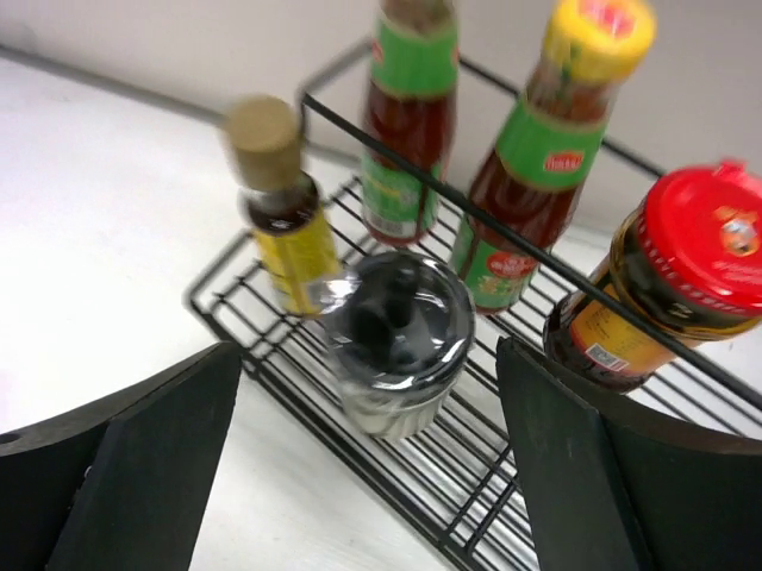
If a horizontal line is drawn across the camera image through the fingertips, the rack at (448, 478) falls below it.
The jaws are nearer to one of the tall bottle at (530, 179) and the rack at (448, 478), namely the tall bottle.
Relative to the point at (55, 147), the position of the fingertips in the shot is lower.
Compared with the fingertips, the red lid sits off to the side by 12.5 cm right.
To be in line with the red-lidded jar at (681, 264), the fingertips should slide 11.4 cm right.
